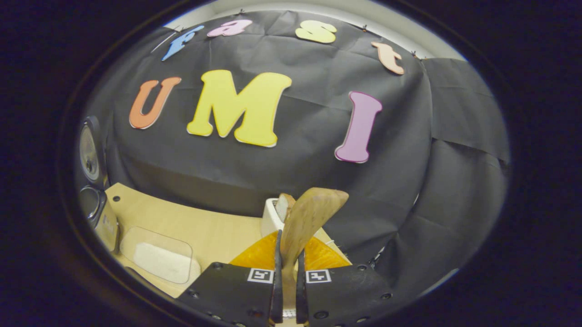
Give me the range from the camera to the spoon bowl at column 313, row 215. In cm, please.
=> about 8.7 cm
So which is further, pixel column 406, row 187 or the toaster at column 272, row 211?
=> pixel column 406, row 187
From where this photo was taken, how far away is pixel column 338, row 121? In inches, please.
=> about 18.6 in
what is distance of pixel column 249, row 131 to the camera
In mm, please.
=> about 476 mm
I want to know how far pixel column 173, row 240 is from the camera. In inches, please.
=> about 13.4 in
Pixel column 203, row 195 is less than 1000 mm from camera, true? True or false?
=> true
